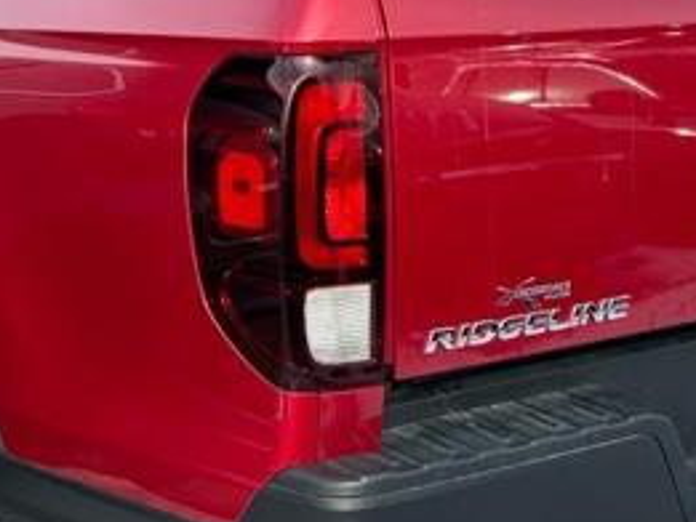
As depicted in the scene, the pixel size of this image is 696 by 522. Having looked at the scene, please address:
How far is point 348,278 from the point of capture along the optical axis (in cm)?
205

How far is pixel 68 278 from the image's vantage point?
2.27 m

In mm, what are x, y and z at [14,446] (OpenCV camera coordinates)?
(-524, 291, 2446)

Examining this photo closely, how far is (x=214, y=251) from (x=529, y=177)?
0.45 metres

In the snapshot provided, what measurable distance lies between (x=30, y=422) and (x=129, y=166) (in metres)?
0.50

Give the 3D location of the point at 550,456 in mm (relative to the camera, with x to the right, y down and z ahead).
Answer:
(275, 266, 2121)

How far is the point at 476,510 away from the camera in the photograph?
206cm

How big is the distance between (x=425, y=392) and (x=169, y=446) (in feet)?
1.20

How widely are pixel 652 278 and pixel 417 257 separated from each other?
0.46 meters

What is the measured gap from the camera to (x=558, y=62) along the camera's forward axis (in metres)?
2.18

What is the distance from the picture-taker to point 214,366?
82.4 inches

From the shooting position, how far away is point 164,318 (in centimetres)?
213

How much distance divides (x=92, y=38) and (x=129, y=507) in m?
0.68

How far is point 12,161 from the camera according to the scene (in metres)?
2.36

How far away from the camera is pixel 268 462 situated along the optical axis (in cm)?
207

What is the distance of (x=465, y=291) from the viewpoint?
6.98ft

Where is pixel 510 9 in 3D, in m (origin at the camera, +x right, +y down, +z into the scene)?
(0.23, -0.35, 2.14)

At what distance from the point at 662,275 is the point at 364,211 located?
1.86ft
